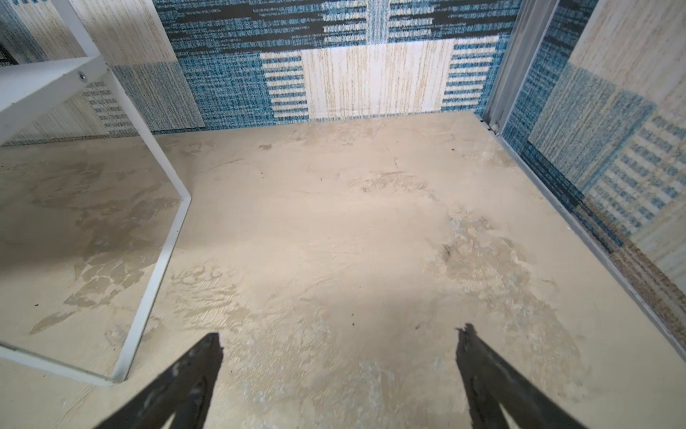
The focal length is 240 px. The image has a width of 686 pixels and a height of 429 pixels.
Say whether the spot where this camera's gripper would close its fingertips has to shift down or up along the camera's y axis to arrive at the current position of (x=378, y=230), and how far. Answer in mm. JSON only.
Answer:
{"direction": "up", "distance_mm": 30}

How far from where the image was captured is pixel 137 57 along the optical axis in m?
0.409

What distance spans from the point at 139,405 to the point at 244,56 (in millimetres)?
469

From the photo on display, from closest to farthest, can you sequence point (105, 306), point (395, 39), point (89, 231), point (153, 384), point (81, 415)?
point (153, 384)
point (81, 415)
point (105, 306)
point (89, 231)
point (395, 39)

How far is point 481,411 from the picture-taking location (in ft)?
0.266

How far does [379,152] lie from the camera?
1.237 ft

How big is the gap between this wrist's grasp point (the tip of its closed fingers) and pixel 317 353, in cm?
11.8

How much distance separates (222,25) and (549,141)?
532 millimetres

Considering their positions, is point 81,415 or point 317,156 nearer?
point 81,415

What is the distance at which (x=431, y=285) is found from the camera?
9.02 inches

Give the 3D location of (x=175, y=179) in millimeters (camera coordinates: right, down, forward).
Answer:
(-206, -37, 304)

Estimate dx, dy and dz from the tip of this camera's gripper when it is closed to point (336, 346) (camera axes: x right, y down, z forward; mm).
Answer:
(-1, 54, 104)

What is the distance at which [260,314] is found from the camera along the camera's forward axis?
0.220 meters

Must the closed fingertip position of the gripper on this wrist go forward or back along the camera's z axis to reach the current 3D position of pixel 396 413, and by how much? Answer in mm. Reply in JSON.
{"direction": "forward", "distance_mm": 74}

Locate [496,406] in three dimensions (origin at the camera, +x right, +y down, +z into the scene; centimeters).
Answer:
(5.1, 6.0, 7.9)

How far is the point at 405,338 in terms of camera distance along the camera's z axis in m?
0.200

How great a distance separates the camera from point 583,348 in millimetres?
188

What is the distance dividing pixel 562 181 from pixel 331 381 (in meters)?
0.394

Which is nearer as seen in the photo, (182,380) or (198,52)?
(182,380)

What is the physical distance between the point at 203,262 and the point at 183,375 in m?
0.210

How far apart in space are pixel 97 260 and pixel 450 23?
22.27 inches

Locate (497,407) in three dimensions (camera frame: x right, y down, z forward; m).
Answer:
(0.052, 0.060, 0.079)

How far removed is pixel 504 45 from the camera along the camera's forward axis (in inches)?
15.75

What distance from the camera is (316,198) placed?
317mm

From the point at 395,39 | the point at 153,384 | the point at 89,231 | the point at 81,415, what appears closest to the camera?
the point at 153,384

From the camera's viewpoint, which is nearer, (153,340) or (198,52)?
(153,340)

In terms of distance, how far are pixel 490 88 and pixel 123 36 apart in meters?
0.631
